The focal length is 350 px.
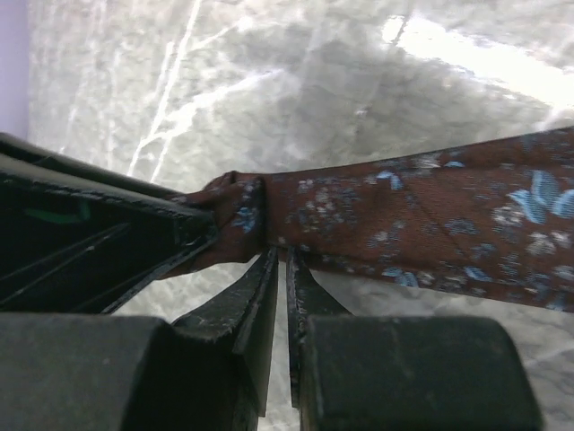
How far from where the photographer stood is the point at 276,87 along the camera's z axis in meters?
0.16

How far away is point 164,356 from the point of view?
41 mm

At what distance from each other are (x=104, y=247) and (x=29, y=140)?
51.6cm

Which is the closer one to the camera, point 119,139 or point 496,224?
point 496,224

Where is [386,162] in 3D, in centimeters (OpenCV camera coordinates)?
(3.1, -1.7, 11.8)

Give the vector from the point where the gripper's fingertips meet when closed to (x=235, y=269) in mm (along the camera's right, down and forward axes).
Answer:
(-27, 13, 46)

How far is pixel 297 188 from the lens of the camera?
138mm

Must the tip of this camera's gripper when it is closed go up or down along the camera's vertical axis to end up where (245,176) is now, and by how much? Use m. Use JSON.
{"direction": "up", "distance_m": 0.035}

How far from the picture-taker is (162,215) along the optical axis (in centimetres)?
12.9

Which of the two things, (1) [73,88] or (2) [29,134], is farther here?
(2) [29,134]

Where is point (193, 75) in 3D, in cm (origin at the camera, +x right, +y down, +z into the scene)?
(-5.8, -7.9, 20.2)

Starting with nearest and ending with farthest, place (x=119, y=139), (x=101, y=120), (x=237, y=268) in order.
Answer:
(x=237, y=268), (x=119, y=139), (x=101, y=120)

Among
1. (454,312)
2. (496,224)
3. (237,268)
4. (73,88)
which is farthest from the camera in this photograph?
(73,88)

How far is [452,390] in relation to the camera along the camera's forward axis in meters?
0.03

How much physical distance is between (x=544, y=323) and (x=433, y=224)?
40mm

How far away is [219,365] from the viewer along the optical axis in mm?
63

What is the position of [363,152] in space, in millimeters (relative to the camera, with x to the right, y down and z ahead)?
(26, -23, 131)

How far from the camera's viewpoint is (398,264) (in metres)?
0.12

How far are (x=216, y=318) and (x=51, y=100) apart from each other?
0.45 m

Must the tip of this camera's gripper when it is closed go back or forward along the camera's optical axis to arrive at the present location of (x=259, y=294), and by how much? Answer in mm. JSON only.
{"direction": "back", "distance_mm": 46}

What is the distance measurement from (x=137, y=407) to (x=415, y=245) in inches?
3.59

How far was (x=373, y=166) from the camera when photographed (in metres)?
0.12

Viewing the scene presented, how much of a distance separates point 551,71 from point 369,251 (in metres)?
0.07

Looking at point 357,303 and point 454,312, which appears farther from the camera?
point 357,303

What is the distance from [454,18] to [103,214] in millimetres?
126

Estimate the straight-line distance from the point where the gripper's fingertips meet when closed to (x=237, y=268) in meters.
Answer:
0.05

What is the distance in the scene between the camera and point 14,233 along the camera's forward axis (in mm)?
102
